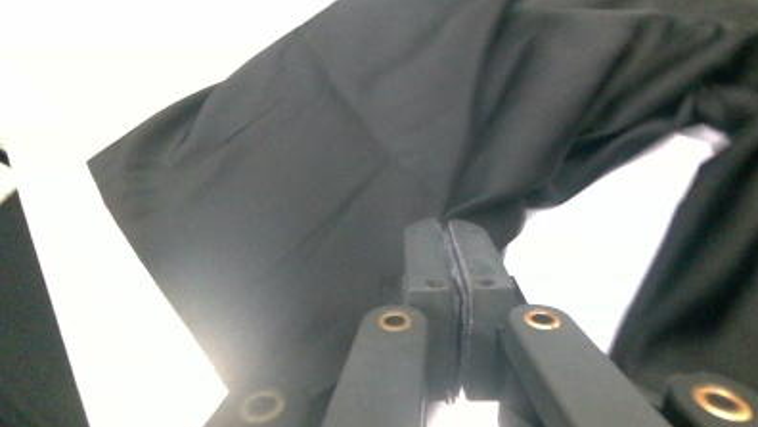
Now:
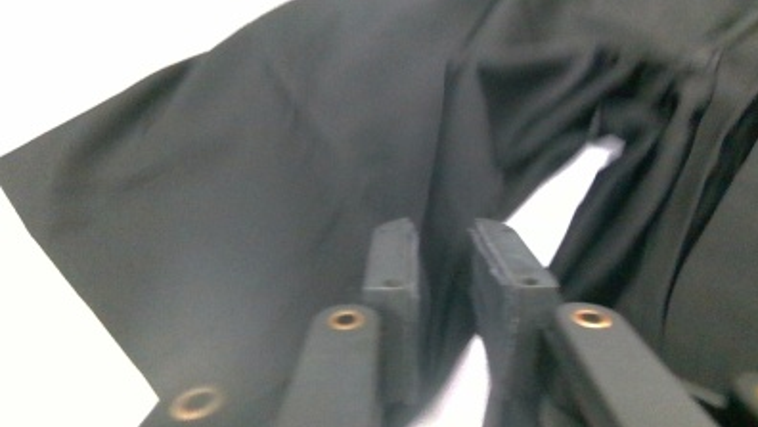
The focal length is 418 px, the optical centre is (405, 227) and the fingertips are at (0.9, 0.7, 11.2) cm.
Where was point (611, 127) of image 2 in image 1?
[707, 112]
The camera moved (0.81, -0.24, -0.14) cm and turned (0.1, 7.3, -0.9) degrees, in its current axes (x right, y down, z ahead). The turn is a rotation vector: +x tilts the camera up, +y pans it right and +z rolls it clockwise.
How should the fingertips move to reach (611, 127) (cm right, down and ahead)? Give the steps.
Match in image 1: (707, 112)
Lens distortion: small
Without the rotation = (707, 112) rotated by (-0.1, -7.3, 0.9) degrees = (634, 126)
Parallax in x = 634 − 611 = 23 px
Pixels from centre = 634 − 405 = 229 px
Depth = (focal length × move right − pixels from centre × move ahead) / parallax = (418 × 0.81 − 229 × (-0.14)) / 23 = (338.58 − (-32.06)) / 23 = 370.64 / 23 = 16.1 cm
Right of the camera = (x − centre x) × depth / focal length = (611 − 405) × 16.1 / 418 = 7.9 cm
Down from the camera = (y − centre y) × depth / focal length = (127 − 227) × 16.1 / 418 = -3.9 cm
Offset = (right, down, depth) − fingertips = (7.9, -3.9, 16.1) − (0.9, 0.7, 11.2) = (7.0, -4.6, 4.9) cm
Would closing now pinch that exact spot? no
